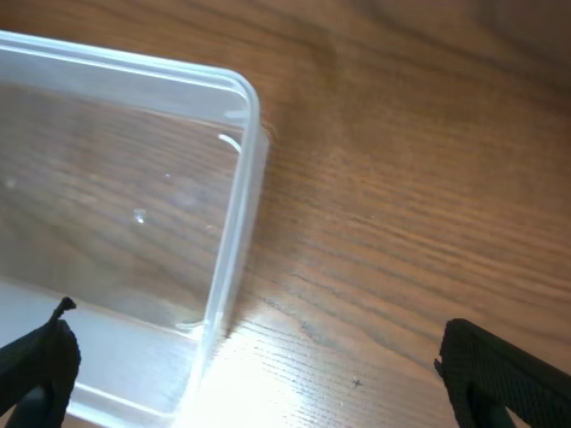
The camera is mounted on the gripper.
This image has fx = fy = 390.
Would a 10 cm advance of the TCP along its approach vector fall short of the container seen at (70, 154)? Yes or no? yes
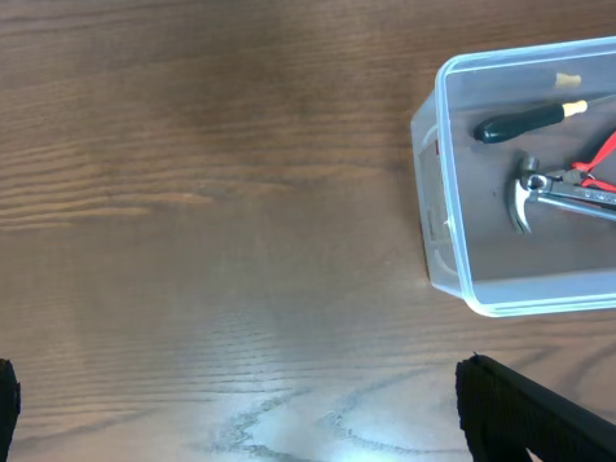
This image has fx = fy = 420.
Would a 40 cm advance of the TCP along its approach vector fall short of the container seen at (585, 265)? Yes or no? no
